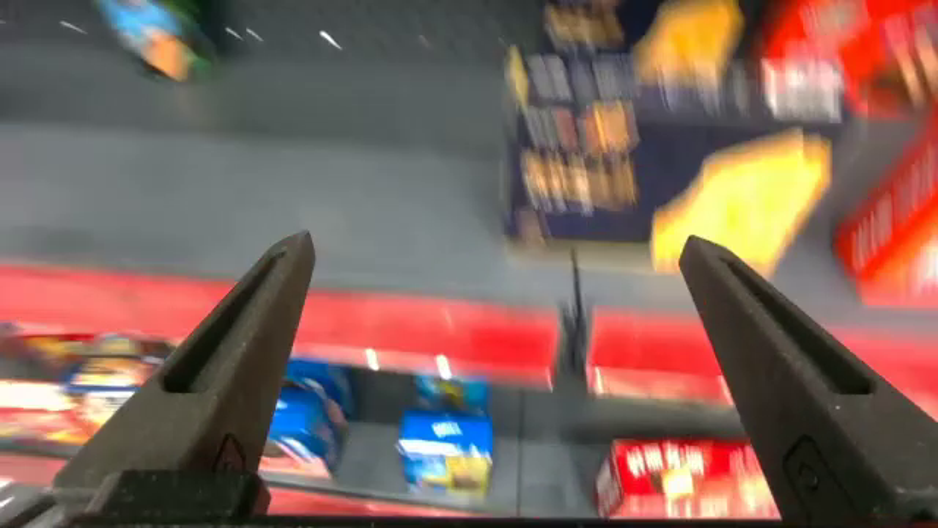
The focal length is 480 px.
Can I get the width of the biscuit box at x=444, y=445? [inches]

Somewhere near 3.9 inches.

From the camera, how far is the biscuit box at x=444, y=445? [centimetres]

Approximately 48.8 centimetres.

